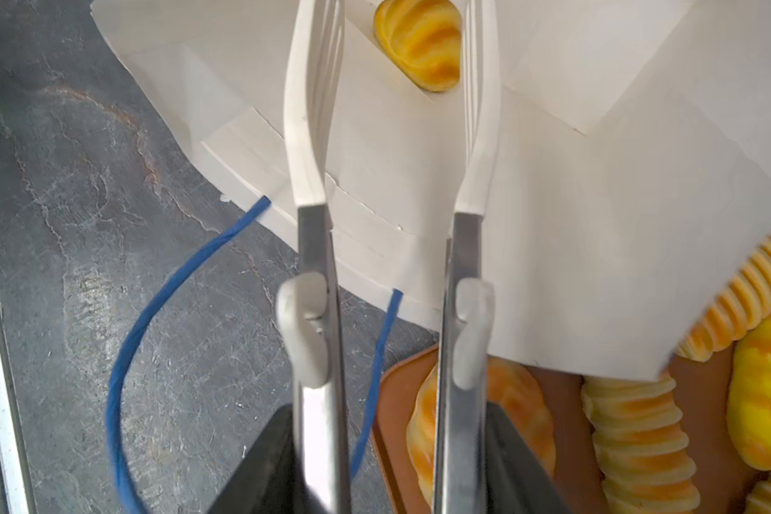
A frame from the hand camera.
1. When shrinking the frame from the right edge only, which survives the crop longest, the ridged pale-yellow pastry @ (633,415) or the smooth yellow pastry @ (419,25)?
the smooth yellow pastry
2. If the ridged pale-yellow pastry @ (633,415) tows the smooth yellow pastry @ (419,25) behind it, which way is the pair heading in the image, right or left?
right
